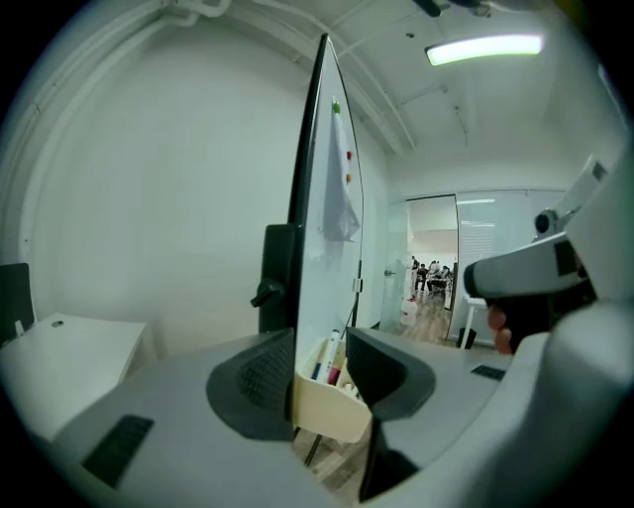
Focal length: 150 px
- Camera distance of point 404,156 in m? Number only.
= 2.24
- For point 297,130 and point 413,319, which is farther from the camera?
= point 413,319
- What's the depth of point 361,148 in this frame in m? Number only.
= 1.77
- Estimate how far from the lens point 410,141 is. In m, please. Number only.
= 1.96
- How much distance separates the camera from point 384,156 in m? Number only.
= 2.38
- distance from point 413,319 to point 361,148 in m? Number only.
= 2.97
